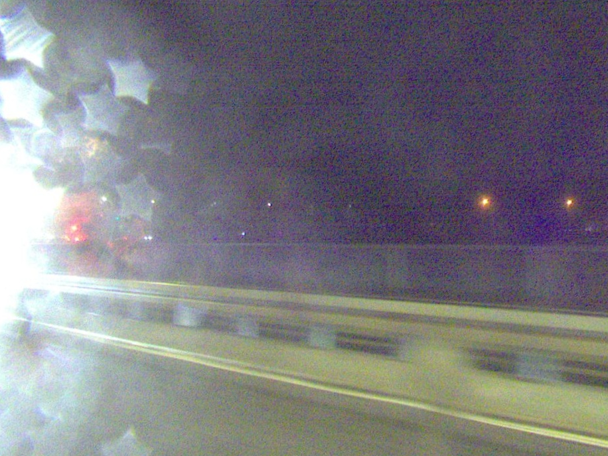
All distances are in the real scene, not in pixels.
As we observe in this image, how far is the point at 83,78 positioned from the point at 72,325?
894 centimetres

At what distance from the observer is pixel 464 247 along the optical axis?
9.35 m

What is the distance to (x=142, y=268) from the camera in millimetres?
15966

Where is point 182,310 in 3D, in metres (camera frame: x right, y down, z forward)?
(-2.04, 1.35, 11.21)

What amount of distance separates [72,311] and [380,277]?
225 inches

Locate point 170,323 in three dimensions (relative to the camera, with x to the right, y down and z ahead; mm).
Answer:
(-2013, 1399, 10086)

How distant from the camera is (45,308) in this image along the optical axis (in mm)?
12963

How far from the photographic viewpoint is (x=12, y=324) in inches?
450

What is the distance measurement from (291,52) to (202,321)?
789 cm

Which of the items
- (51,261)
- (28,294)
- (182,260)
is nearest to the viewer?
(182,260)

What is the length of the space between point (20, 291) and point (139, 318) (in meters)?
5.31

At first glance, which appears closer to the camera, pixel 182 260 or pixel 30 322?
pixel 30 322

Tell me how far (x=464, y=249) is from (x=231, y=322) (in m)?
3.49

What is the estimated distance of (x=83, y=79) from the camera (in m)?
2.62

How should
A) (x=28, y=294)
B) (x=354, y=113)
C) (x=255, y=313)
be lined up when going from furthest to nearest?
(x=28, y=294) > (x=255, y=313) > (x=354, y=113)

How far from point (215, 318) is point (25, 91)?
736cm

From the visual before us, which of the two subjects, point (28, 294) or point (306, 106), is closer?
point (306, 106)

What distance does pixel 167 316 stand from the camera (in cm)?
1076

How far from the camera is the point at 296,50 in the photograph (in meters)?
2.42

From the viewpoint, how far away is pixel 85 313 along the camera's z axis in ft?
38.0

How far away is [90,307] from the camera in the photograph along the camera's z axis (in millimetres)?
12637

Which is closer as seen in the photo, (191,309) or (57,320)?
(191,309)

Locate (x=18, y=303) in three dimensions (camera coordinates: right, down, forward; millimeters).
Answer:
(-5940, 1516, 14026)
